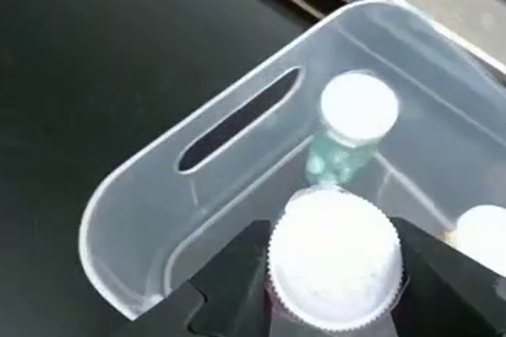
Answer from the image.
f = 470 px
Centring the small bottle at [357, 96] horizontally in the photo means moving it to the left.
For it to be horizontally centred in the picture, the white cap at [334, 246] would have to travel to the left.
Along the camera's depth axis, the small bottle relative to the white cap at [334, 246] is farther.
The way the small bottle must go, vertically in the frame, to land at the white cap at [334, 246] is down.
